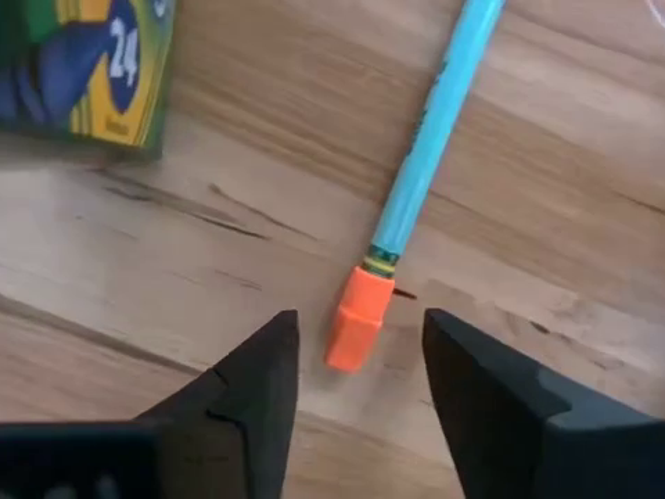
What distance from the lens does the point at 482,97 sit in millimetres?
110

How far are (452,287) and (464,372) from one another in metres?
0.04

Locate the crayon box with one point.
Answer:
[83, 69]

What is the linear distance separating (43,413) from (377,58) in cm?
12.3

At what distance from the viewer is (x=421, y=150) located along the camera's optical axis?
0.11 m

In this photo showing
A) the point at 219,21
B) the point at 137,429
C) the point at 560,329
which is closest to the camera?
the point at 137,429

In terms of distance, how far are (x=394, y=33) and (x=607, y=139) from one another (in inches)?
2.40

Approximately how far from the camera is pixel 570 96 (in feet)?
0.37

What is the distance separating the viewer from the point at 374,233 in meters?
0.11

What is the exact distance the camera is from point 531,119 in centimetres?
11.2

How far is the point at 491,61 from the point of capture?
108 millimetres

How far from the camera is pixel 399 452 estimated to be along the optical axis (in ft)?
0.41

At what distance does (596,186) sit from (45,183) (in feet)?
0.45

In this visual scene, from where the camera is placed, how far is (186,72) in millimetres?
103

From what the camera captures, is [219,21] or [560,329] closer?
[219,21]

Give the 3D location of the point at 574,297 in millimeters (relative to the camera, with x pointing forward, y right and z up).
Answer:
(121, 65, -13)

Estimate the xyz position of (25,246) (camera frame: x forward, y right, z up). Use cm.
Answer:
(10.6, -7.4, 0.1)

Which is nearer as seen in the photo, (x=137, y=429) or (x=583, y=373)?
(x=137, y=429)
